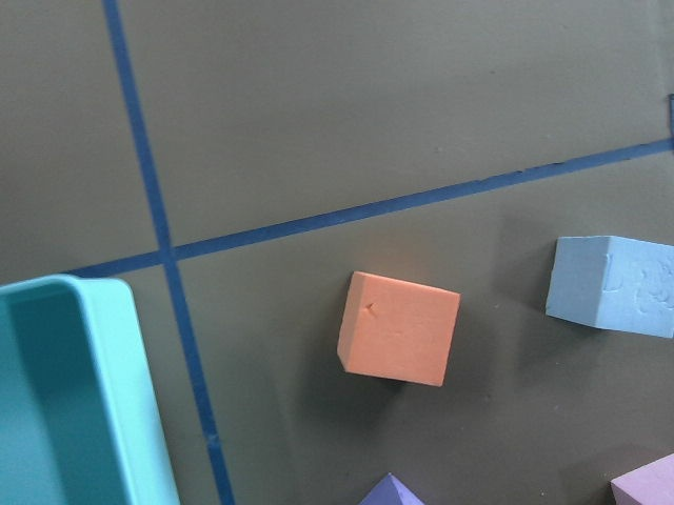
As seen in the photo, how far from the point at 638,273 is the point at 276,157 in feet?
0.847

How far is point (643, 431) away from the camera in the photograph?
0.394m

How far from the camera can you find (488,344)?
14.78 inches

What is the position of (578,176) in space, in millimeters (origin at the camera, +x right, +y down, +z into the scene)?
(187, -61, 379)

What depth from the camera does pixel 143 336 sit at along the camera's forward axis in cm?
34.2

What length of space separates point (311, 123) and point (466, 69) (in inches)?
4.86

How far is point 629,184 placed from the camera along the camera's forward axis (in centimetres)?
38.5

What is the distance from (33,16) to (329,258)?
258 mm

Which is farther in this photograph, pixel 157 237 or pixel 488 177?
pixel 488 177

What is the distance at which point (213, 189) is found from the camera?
0.345 m

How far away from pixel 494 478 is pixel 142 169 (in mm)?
349

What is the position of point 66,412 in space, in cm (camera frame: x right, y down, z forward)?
(-18.6, 10.9, 33.6)

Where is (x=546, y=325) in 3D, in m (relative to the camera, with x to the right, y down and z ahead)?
(0.162, 0.055, 0.381)

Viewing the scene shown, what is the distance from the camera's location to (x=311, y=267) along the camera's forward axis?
0.356 metres

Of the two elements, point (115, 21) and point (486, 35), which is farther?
point (486, 35)

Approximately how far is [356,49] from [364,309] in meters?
0.190

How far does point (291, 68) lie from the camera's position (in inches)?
13.74

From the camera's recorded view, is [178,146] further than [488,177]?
No

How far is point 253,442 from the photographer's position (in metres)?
0.355

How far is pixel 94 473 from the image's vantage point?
339mm

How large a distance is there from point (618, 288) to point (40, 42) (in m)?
0.419
